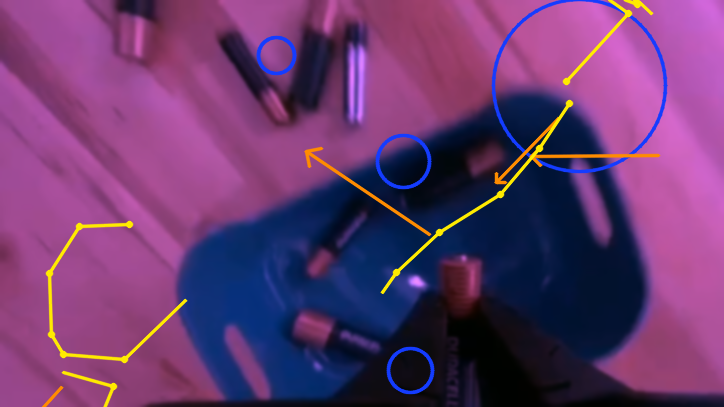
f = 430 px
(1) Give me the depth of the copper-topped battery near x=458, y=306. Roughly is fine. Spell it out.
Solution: Ten centimetres.
